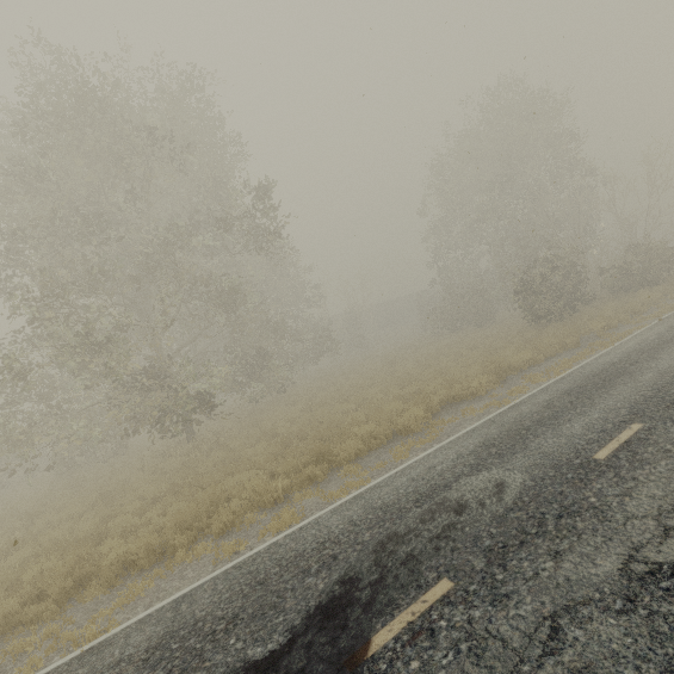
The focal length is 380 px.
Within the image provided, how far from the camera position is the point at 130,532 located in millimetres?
10611

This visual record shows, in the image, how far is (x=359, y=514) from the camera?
7.09 m

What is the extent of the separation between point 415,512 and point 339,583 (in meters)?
1.80

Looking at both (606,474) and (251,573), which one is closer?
(606,474)

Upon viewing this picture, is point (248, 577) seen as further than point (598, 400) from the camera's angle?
No

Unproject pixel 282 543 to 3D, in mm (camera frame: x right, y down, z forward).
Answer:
(-973, 3741, 7067)

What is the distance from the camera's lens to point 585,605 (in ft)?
12.3

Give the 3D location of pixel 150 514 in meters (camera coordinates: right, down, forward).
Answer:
(-5.02, 4.82, 10.72)

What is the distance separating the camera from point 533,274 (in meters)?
21.0

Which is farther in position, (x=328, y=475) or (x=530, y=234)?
(x=530, y=234)

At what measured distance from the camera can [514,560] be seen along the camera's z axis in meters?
4.62

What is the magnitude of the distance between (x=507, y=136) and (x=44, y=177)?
94.1 feet

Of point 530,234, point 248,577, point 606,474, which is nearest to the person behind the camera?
point 606,474

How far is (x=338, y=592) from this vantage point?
5132mm

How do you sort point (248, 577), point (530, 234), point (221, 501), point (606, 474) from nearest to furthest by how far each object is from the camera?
point (606, 474), point (248, 577), point (221, 501), point (530, 234)

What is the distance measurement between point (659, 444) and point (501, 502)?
111 inches

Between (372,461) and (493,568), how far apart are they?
18.4 ft

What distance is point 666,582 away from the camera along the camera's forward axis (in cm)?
370

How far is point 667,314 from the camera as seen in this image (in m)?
15.4

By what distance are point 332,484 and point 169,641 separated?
4.63 m

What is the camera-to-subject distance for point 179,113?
60.3 ft

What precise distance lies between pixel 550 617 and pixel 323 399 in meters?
16.2
